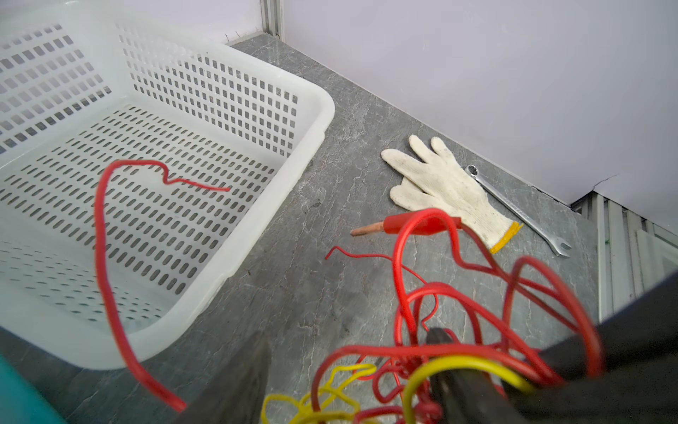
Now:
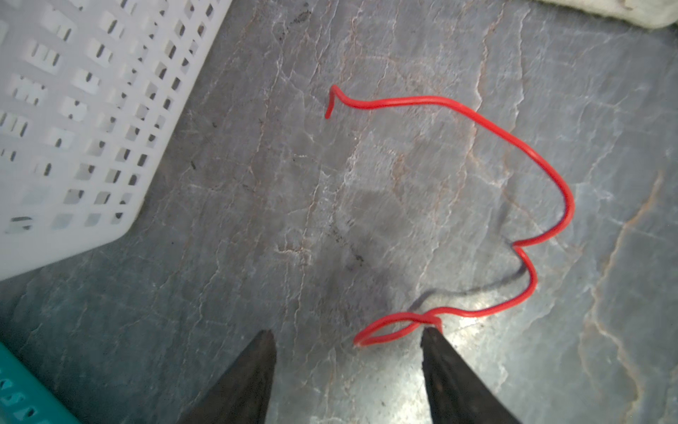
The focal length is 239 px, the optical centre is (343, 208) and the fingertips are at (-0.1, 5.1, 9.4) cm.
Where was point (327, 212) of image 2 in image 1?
[328, 303]
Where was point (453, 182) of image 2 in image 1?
[391, 289]
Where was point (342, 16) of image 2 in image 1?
[336, 207]
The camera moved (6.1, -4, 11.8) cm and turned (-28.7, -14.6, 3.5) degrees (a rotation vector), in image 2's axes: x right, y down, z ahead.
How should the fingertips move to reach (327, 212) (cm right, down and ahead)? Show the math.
In image 1: (328, 303)
Lens distortion: small
Without the rotation = (328, 303) rotated by (28.7, 14.6, -3.5) degrees = (392, 177)
Parallax in x = 392 - 327 = 65 px
Pixels from centre = 392 - 343 = 49 px
Depth = (focal length * move right - pixels from centre * move ahead) / parallax = (239 * 6.1 - 49 * 11.8) / 65 = (1457.9 - 578.2) / 65 = 879.7 / 65 = 13.5 cm
Right of the camera = (x - centre x) * depth / focal length = (327 - 343) * 13.5 / 239 = -0.9 cm
Down from the camera = (y - centre y) * depth / focal length = (212 - 208) * 13.5 / 239 = 0.2 cm
From the fingertips = (right, down, depth) - fingertips = (-0.9, 0.2, 13.5) - (-0.1, 5.1, 9.4) = (-0.8, -4.9, 4.1) cm
Between the fingers? no
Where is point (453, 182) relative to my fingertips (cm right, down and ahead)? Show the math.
In image 1: (391, 289)
Lens distortion: small, but non-square pixels can throw off triangulation
Depth by eye ≈ 13.0 cm
Right of the camera = (x - centre x) * depth / focal length = (453 - 343) * 13.0 / 239 = 6.0 cm
Down from the camera = (y - centre y) * depth / focal length = (182 - 208) * 13.0 / 239 = -1.4 cm
From the fingertips = (right, down, depth) - fingertips = (6.0, -1.4, 13.0) - (-0.1, 5.1, 9.4) = (6.1, -6.5, 3.6) cm
Between the fingers? no
